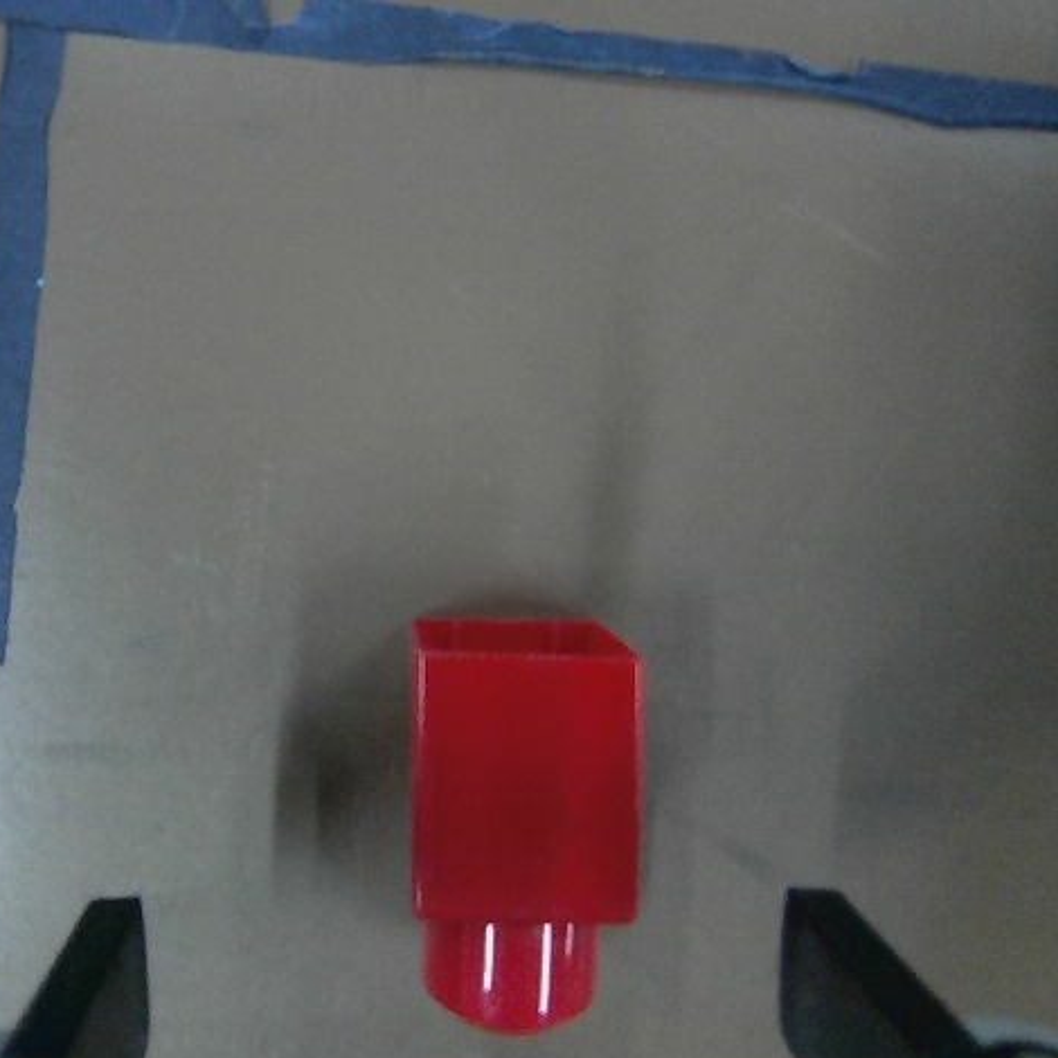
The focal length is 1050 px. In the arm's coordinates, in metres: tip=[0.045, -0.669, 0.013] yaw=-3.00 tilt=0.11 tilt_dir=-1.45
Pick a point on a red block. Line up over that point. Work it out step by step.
Red block: pixel (527, 820)
Where the gripper would land: (457, 917)
Offset right in the image ~ 0.009 m
Offset up in the image ~ 0.020 m
Image right, in the arm's axes = (cos(yaw), sin(yaw)) = (cos(-3.00), sin(-3.00)) = (-0.990, -0.141)
Image up, in the arm's axes = (-sin(yaw), cos(yaw)) = (0.141, -0.990)
Move = offset right * image right + offset up * image up = 0.009 * (-0.990, -0.141) + 0.020 * (0.141, -0.990) = (-0.006, -0.021) m
New position = tip + move = (0.045, -0.669) + (-0.006, -0.021) = (0.039, -0.690) m
Length of the move = sqrt((-0.006)**2 + (-0.021)**2) = 0.022 m
Lined up before moving (within 0.02 m)? 0.022 >= 0.02, so no
